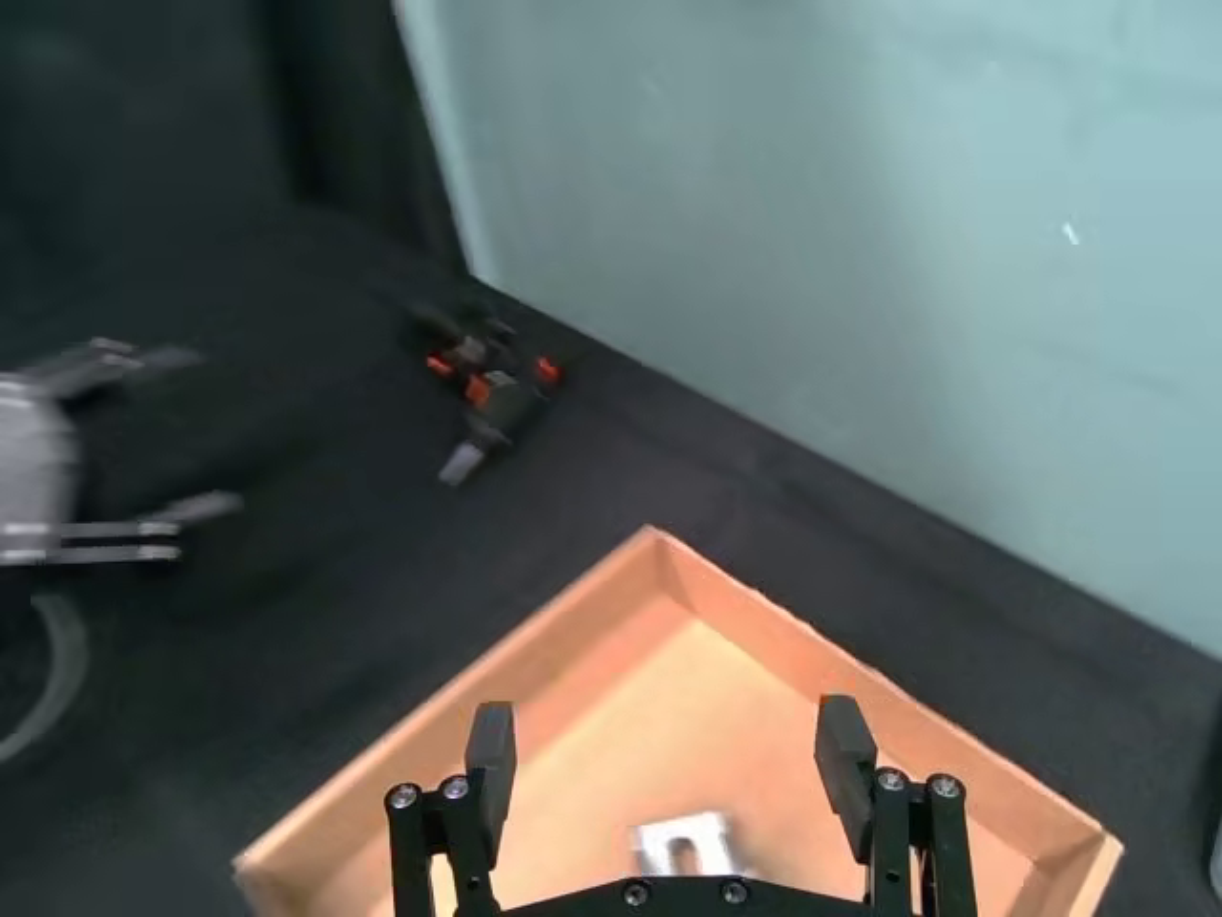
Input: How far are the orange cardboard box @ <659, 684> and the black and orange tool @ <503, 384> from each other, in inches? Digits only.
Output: 8
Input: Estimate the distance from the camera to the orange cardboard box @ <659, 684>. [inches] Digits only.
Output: 13
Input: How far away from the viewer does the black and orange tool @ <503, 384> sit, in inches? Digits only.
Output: 18
